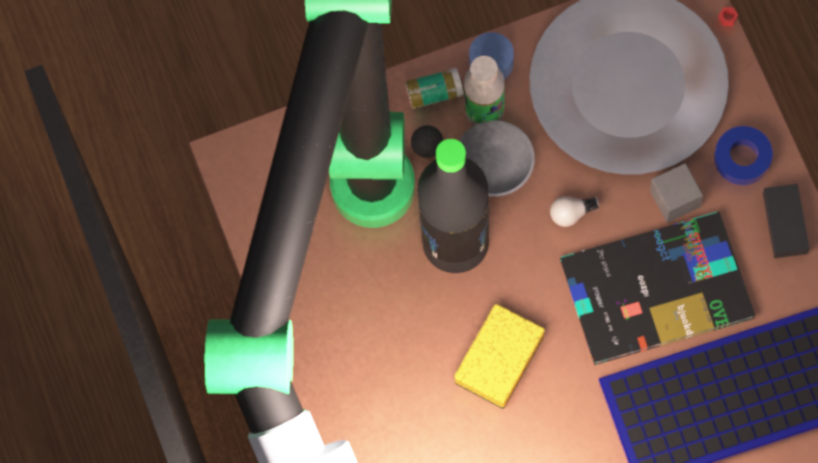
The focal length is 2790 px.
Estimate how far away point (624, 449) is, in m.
3.066
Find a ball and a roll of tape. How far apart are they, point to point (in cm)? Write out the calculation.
Ball: pixel (426, 141), depth ≈ 315.9 cm
Roll of tape: pixel (750, 141), depth ≈ 316.5 cm
Offset in the image plane ≈ 36.8 cm
Depth offset = 316.5 − 315.9 = 0.6 cm
Total distance = √(offset in the image plane² + depth offset²) = √(36.8² + 0.6²) = 36.8 cm
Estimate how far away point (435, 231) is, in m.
3.021
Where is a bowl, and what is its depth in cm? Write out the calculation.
Position in the image: (500, 154)
Edges: (482, 123), (519, 186)
Apparent size = √((519 − 482)² + (186 − 123)²) = 73 px
Actual size ≈ 8.4 cm
Depth = focal length × actual size / apparent size = 2790 × 8.4 / 73 = 321.0 cm
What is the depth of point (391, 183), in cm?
311.6
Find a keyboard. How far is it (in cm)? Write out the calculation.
Position in the image: (720, 394)
Edges: (707, 342), (743, 453)
Apparent size = √((743 − 707)² + (453 − 342)²) = 117 px
Actual size ≈ 13.1 cm
Depth = focal length × actual size / apparent size = 2790 × 13.1 / 117 = 312.4 cm
